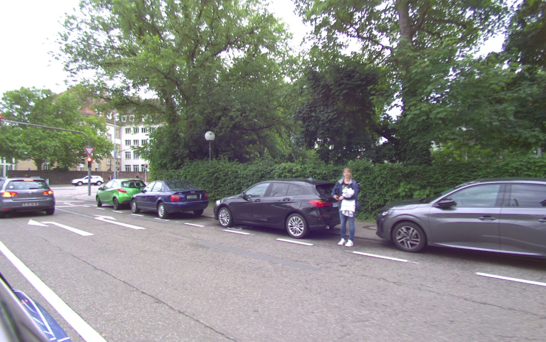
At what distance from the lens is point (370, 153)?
10.5m

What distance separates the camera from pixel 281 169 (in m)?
11.6

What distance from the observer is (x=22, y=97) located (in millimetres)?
45554

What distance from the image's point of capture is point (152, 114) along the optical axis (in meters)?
21.2

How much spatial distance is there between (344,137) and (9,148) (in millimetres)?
51196

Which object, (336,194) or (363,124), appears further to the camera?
(363,124)

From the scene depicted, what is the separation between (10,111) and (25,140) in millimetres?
8348

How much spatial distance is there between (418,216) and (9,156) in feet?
204

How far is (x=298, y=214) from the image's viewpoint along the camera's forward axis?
23.4 ft

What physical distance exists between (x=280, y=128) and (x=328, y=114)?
11.4m

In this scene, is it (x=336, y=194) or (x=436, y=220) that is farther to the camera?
(x=336, y=194)

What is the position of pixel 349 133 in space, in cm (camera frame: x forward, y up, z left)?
(1315, 164, -350)

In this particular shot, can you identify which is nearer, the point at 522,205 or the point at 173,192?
the point at 522,205

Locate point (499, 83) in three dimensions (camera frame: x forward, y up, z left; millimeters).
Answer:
(6669, 1952, -5174)

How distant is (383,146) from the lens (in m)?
12.8

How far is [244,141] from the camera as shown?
17.7 meters

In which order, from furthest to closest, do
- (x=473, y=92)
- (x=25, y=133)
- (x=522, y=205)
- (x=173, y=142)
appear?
1. (x=25, y=133)
2. (x=173, y=142)
3. (x=473, y=92)
4. (x=522, y=205)

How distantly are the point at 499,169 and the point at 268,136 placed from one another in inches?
541

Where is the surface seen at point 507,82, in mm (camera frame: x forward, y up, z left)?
(6477, 1905, -5213)

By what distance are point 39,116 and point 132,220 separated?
4956cm

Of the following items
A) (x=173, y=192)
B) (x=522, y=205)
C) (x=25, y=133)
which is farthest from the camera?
(x=25, y=133)

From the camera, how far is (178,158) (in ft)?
58.7

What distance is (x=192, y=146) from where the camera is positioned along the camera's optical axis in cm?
1756
